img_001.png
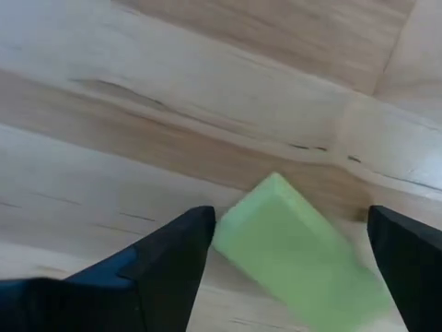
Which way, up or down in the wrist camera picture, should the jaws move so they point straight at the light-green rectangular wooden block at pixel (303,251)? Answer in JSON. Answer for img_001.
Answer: {"estimate": "down"}
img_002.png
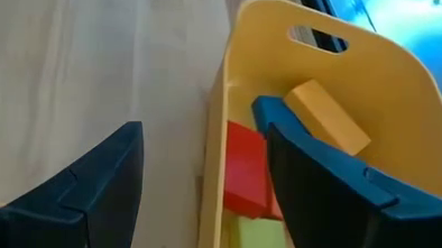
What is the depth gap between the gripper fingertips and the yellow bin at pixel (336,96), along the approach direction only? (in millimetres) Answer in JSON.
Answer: {"estimate_mm": 161}
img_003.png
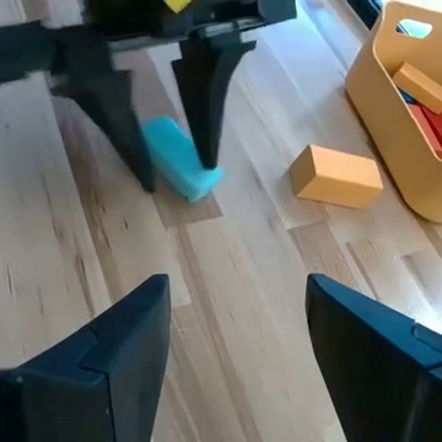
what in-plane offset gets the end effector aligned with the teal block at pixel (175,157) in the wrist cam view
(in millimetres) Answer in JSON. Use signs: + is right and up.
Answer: {"right_mm": -29, "up_mm": 5}
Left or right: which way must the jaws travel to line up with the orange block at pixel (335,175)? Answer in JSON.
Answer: {"estimate": "right"}
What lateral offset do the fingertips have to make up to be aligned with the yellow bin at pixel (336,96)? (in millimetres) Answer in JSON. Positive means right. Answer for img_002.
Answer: {"right_mm": 114}
